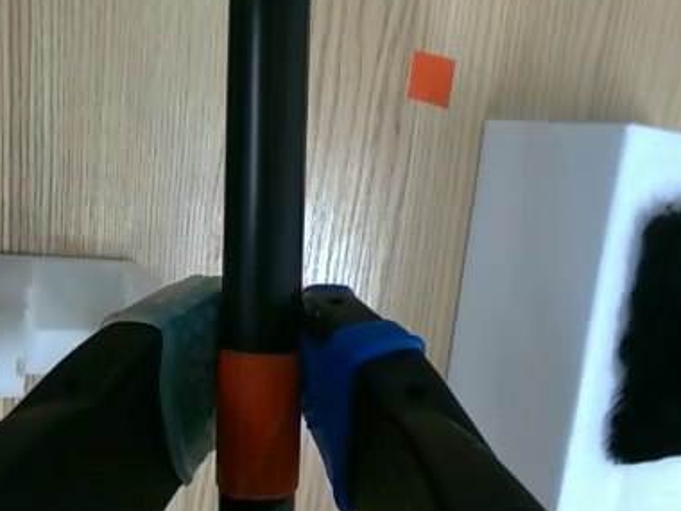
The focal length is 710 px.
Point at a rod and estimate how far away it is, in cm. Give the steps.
Pixel: (269, 22)
Endpoints: (222, 291), (299, 293)
Size in the image = √((299 − 222)² + (293 − 291)²) = 77 px
Physical size ≈ 1.1 cm
Depth = focal length × physical size ÷ size in the image = 710 × 1.1 ÷ 77 = 10.1 cm
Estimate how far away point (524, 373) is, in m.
0.272
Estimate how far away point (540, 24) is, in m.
0.296
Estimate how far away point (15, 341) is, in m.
0.191
